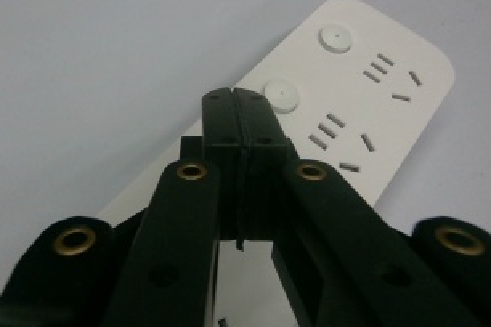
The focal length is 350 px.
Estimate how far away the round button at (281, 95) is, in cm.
15.1
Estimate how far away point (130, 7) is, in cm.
20.2
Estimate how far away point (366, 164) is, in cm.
12.9
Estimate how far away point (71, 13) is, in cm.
19.7
